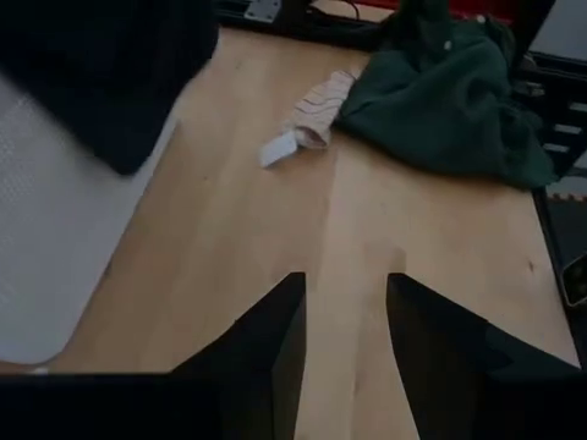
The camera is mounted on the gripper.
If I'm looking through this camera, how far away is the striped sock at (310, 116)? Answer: Around 0.506m
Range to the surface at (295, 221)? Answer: Around 0.420m
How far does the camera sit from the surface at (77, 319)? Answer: Around 0.335m
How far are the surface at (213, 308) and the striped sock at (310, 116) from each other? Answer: Around 0.277m
